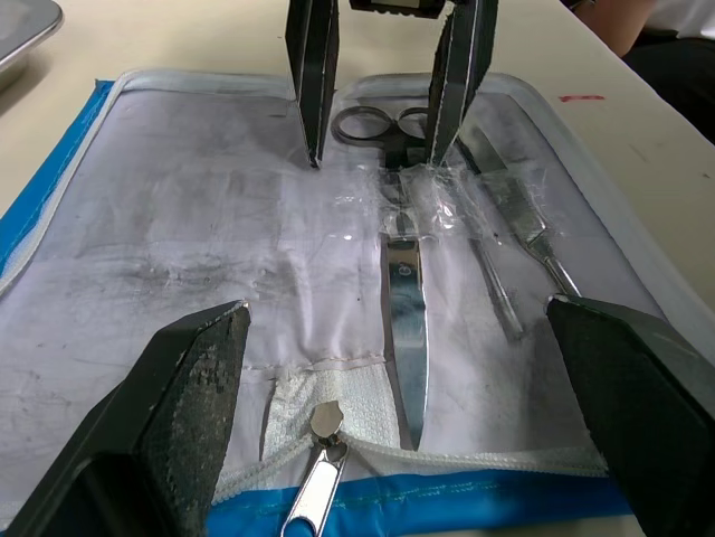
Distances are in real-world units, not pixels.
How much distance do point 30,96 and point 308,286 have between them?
17.5 centimetres

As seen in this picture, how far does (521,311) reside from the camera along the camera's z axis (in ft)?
0.359

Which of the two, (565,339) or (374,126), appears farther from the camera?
(374,126)

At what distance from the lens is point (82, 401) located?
0.306ft

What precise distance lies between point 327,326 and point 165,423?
2.06 inches

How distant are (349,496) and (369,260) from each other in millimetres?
59

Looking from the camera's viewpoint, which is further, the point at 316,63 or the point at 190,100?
the point at 190,100

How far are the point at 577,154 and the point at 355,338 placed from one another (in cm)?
10.9

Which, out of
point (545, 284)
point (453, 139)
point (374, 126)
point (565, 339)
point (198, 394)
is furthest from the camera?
point (374, 126)

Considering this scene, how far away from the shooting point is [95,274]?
0.372 feet

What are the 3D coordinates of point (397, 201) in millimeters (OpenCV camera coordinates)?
(12, -20, 137)

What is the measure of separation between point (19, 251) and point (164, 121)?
0.237ft

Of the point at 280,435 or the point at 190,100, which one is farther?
the point at 190,100

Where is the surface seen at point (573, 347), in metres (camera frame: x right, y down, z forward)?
(0.042, 0.016, 0.086)

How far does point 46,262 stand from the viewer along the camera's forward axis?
115 millimetres

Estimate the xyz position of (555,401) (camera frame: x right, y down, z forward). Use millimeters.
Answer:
(42, 29, 94)

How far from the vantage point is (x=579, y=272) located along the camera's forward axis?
120 millimetres

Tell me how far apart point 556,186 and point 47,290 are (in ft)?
0.497

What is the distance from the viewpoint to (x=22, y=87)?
0.200 meters

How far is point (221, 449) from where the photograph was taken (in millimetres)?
80

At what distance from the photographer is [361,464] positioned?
85 millimetres

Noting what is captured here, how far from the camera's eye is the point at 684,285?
4.53 inches

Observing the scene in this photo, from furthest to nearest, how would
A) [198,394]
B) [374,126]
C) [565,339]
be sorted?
1. [374,126]
2. [565,339]
3. [198,394]
